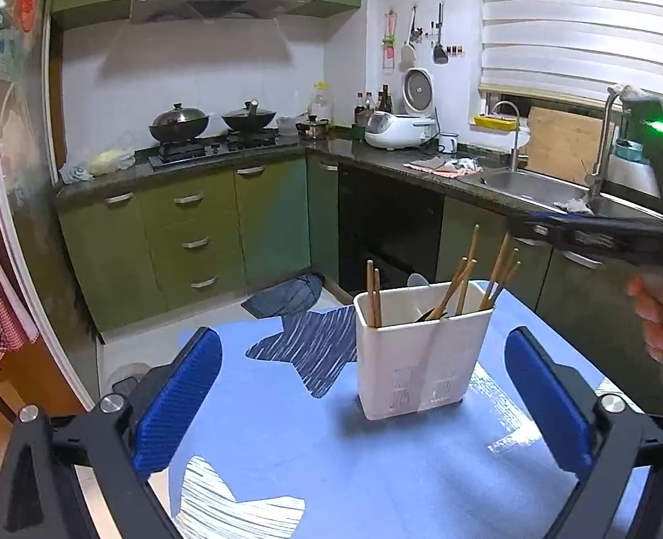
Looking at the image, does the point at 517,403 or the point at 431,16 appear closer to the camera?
the point at 517,403

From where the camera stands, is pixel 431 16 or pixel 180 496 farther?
pixel 431 16

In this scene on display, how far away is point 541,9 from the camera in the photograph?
96.9 centimetres

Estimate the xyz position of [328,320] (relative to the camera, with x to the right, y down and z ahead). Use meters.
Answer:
(-0.006, 0.087, 0.585)

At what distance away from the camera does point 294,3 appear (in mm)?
1437

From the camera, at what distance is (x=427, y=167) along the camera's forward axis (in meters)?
1.20

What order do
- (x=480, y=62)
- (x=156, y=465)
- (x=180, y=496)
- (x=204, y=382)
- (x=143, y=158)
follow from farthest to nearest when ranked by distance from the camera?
1. (x=143, y=158)
2. (x=480, y=62)
3. (x=180, y=496)
4. (x=204, y=382)
5. (x=156, y=465)

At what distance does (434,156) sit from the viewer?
54.82 inches

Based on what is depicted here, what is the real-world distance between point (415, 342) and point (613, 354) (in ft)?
2.59

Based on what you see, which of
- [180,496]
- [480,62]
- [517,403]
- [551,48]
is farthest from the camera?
[480,62]

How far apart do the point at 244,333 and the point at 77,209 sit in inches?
47.01

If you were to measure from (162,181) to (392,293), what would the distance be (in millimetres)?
1348

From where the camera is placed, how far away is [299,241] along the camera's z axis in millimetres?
1950

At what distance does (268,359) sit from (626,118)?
5.073 ft

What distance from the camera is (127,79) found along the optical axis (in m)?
1.46

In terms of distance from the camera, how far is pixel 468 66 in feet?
4.43

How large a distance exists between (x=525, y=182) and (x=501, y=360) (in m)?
0.87

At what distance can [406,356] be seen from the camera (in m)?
0.34

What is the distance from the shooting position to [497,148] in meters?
1.38

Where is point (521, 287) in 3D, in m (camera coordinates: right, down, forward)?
(0.567, 0.066, 0.924)

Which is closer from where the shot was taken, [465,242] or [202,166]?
[465,242]

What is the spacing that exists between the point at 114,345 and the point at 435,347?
5.696 ft

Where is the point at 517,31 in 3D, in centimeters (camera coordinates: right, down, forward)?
(83.7, -107.9, 112.2)
